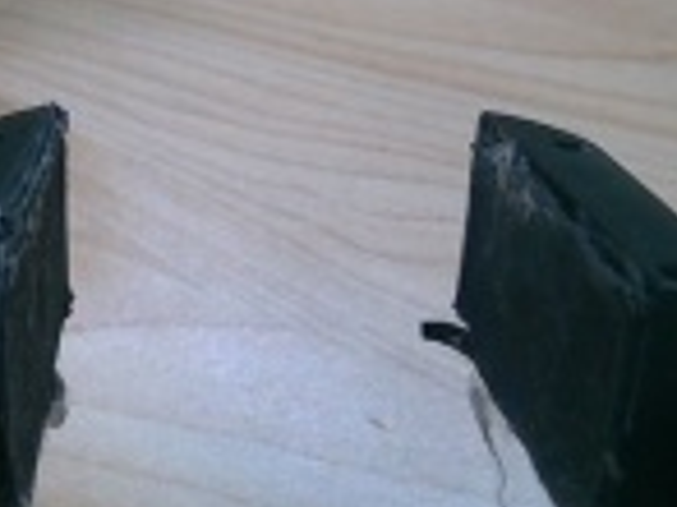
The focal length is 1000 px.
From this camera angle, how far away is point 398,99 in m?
0.217

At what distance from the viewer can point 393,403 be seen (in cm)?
17.9

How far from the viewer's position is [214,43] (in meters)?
0.228

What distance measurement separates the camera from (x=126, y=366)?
183 millimetres

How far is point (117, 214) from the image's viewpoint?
202 millimetres

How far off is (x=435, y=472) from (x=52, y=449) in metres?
0.065

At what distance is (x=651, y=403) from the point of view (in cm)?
8.0

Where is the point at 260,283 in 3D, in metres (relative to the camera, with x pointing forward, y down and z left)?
(0.192, 0.005, 0.015)

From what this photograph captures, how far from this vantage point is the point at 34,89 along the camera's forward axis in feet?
0.726

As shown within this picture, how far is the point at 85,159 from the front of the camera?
0.210 metres

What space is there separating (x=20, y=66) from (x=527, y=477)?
0.465 feet

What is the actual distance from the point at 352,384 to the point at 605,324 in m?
0.102

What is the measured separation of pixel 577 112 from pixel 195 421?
3.98 inches

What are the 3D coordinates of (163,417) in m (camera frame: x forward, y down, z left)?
(0.177, 0.029, 0.031)

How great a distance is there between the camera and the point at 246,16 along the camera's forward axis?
233 mm

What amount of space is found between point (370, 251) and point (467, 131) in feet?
0.118

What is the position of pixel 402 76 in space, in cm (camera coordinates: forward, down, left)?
(22.0, -3.9, -1.3)
